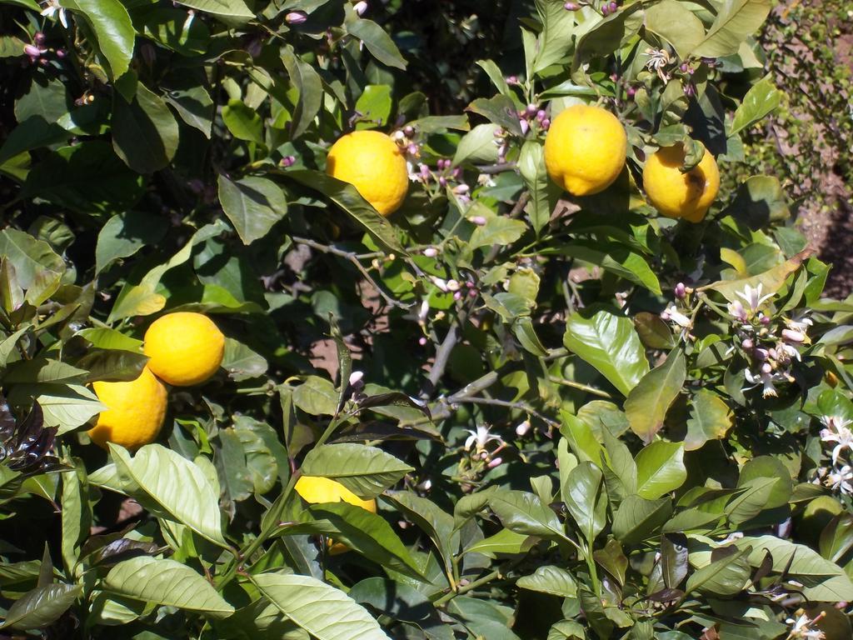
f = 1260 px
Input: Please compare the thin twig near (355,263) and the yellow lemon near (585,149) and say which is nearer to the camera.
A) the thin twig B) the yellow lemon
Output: B
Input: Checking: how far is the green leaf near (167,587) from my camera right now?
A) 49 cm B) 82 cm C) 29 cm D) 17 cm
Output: B
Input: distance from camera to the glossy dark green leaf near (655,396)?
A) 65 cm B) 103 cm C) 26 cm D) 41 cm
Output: B
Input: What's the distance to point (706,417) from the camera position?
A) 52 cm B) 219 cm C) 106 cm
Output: C
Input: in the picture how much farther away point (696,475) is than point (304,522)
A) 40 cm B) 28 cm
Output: B
